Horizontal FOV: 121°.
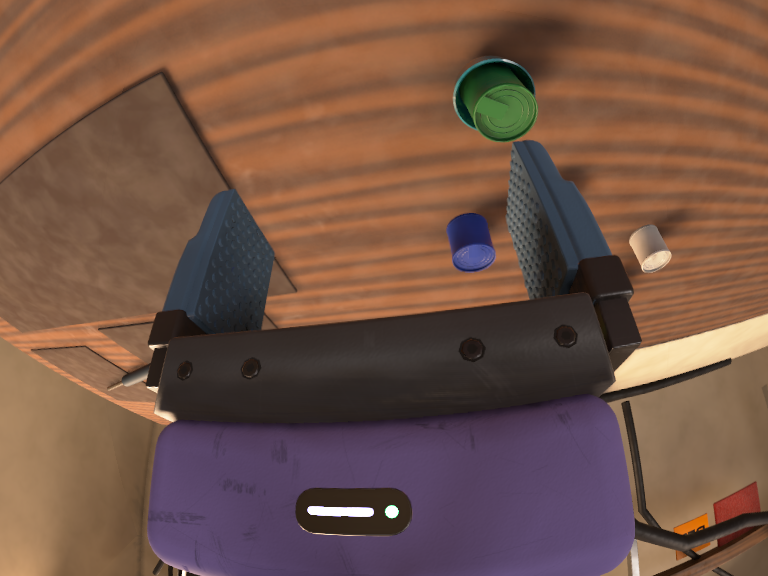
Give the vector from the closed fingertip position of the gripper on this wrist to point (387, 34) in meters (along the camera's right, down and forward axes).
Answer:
(0.005, -0.171, 0.115)

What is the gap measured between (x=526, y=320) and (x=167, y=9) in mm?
336

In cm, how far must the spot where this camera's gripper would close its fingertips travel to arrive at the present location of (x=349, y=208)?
28.7

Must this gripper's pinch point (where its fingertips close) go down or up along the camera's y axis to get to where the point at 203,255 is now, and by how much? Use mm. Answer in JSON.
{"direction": "down", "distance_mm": 21}

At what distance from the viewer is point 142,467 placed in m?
2.048

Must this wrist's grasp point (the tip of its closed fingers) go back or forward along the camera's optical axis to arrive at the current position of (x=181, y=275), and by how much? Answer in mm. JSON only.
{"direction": "back", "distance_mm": 30}

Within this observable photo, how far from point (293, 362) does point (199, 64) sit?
309 millimetres

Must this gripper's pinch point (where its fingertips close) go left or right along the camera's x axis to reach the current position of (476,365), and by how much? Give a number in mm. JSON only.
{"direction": "right", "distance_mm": 19}

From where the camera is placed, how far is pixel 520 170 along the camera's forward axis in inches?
3.98

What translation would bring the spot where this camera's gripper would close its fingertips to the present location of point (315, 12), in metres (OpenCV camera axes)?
(-0.051, -0.182, 0.096)

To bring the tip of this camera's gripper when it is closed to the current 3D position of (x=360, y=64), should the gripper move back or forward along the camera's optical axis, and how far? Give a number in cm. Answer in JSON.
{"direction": "forward", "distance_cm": 13.7}

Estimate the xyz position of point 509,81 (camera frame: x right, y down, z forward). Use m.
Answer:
(0.091, -0.149, 0.224)

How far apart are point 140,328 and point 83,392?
6.170 feet

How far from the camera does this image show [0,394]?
108.9 cm

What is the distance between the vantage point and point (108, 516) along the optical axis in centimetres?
158.1

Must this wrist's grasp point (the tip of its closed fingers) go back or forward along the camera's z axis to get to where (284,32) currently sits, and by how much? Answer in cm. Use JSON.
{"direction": "forward", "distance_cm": 10.7}

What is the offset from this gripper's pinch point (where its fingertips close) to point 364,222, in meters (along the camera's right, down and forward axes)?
(-0.021, -0.046, 0.298)

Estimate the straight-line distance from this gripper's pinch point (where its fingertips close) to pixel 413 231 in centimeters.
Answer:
31.8

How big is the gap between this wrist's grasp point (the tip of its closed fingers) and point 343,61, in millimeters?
209

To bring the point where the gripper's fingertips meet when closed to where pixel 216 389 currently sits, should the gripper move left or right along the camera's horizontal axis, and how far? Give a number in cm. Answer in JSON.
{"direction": "left", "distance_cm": 3.2}
